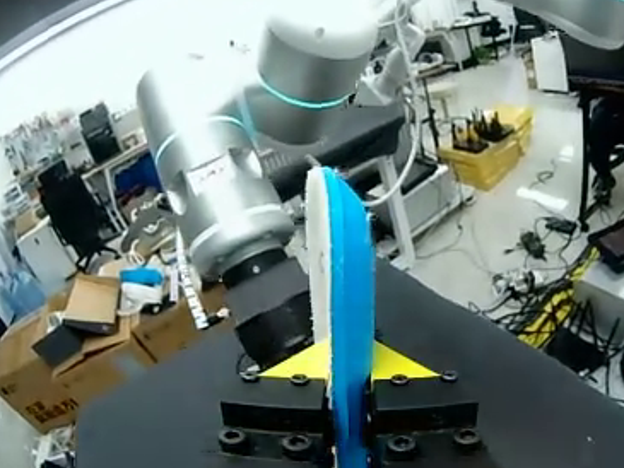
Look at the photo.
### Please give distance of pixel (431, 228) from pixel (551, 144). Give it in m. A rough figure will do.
The segment joining pixel (431, 228) and pixel (551, 144) has a length of 1.4 m.

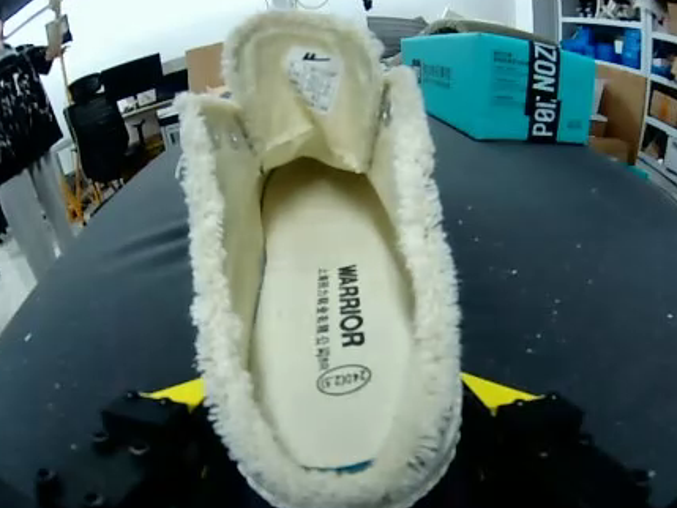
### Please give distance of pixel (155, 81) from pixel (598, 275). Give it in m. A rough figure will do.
The segment joining pixel (155, 81) and pixel (598, 275) has a length of 3.3 m.

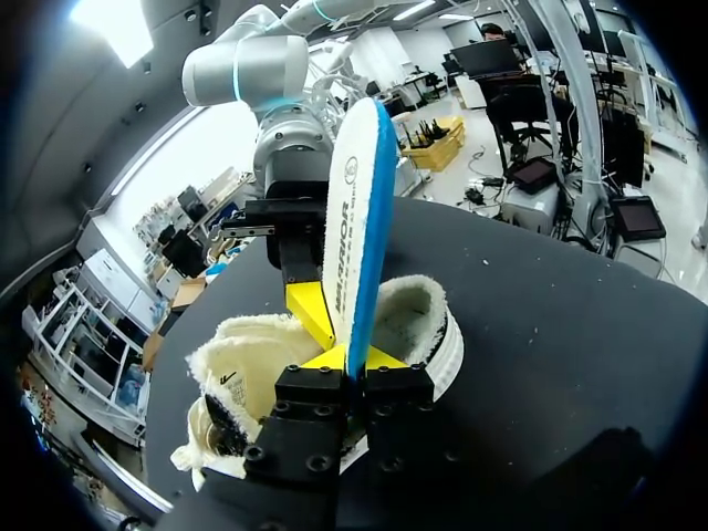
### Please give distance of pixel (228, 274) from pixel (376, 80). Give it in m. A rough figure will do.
The segment joining pixel (228, 274) and pixel (376, 80) has a length of 5.8 m.

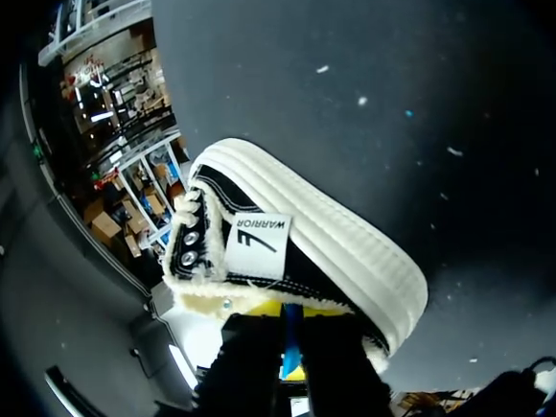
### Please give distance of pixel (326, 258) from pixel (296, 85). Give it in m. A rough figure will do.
The segment joining pixel (326, 258) and pixel (296, 85) has a length of 0.1 m.

